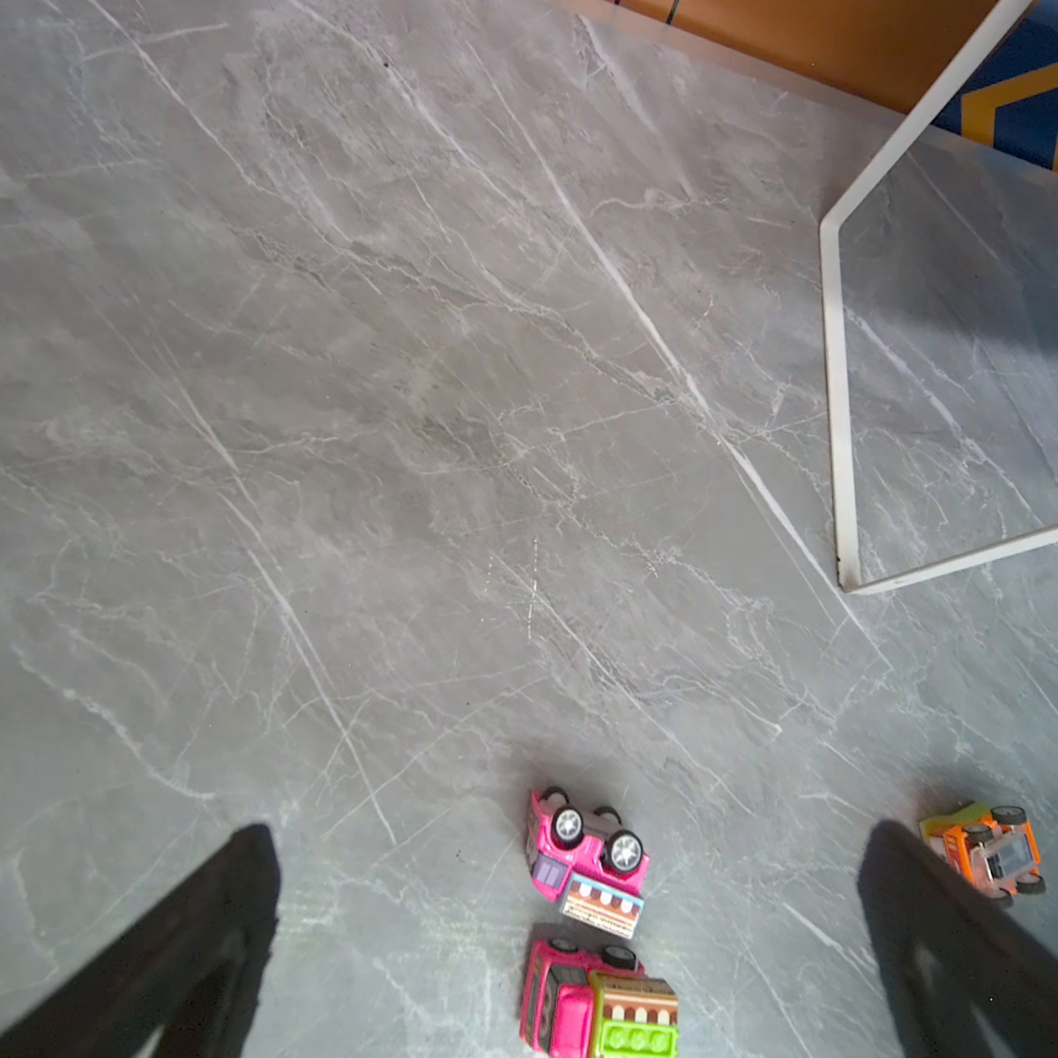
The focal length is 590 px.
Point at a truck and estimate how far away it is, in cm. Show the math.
Location: (592, 1004)
Opposite edges: (522, 996), (676, 996)
Apparent span = 676 - 522 = 154 px
True span ~ 5.5 cm
Depth = focal length * true span / apparent span = 590 * 5.5 / 154 = 21.1 cm
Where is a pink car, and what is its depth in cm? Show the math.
Location: (586, 857)
Opposite edges: (526, 838), (642, 882)
Apparent span = sqrt((642 - 526)**2 + (882 - 838)**2) = 124 px
True span ~ 4.6 cm
Depth = focal length * true span / apparent span = 590 * 4.6 / 124 = 21.9 cm
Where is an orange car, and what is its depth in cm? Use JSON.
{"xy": [986, 839], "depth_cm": 24.7}
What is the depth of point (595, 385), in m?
0.288
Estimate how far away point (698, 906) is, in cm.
24.3
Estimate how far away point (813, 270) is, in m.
0.339
